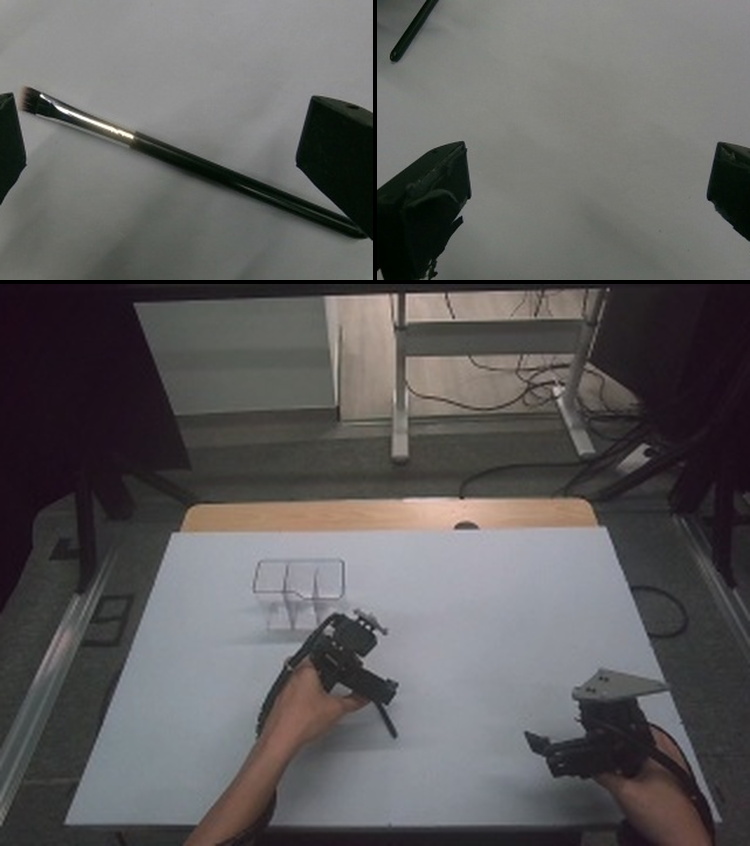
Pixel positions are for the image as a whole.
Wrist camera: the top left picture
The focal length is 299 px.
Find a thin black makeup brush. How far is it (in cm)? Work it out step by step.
Pixel: (176, 158)
Endpoints: (21, 96), (364, 237)
Size in the image = sqrt((364 - 21)**2 + (237 - 96)**2) = 371 px
Real size ~ 15.3 cm
Depth = focal length * real size / size in the image = 299 * 15.3 / 371 = 12.3 cm
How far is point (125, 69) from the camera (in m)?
0.126
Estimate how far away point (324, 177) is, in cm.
8.3
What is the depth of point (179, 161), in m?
0.121
